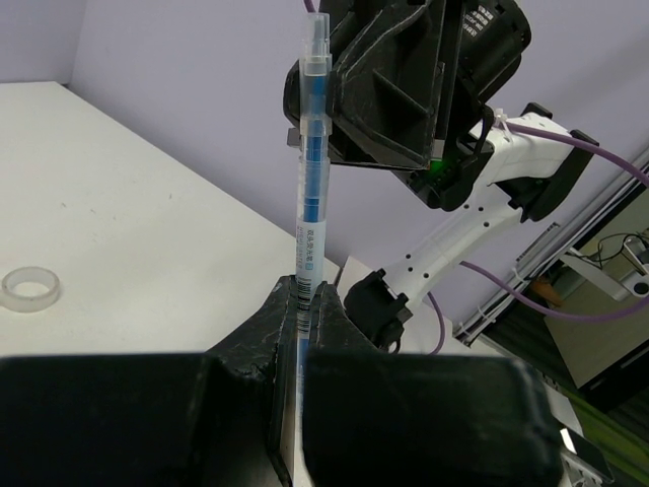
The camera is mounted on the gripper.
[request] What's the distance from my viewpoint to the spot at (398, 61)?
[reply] 160 millimetres.
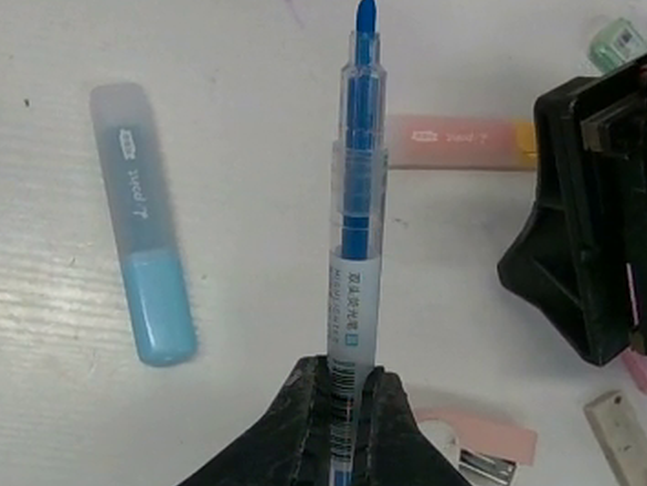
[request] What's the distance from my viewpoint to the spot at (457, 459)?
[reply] 299 millimetres.
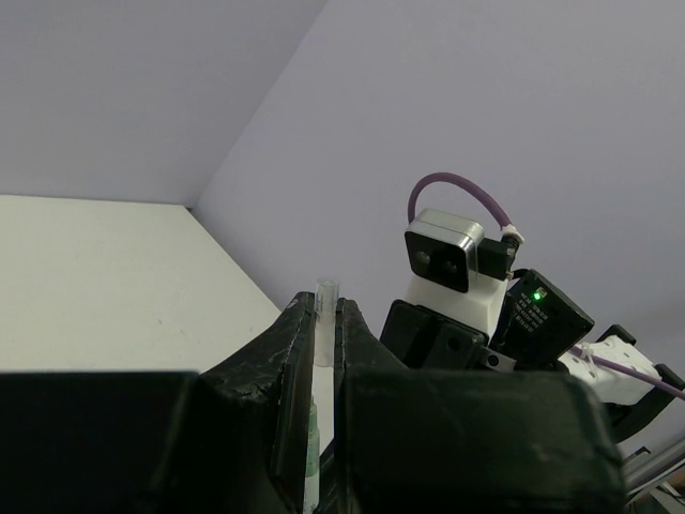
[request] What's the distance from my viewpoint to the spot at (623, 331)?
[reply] 504 millimetres.
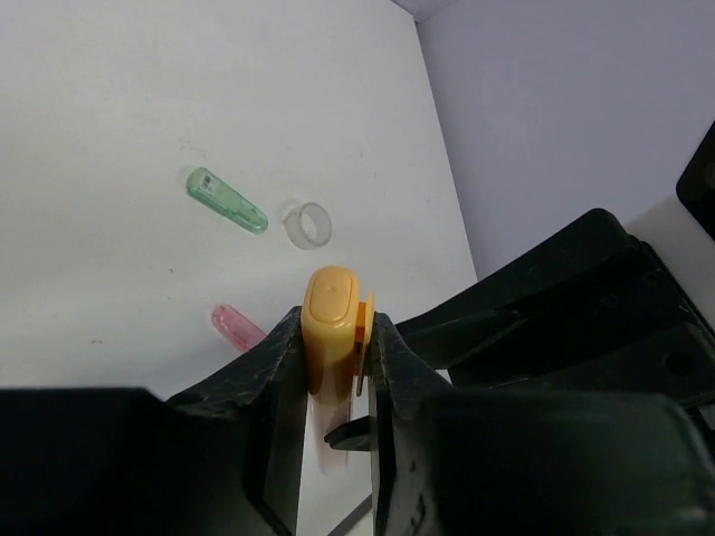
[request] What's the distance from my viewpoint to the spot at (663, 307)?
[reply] 149 millimetres.
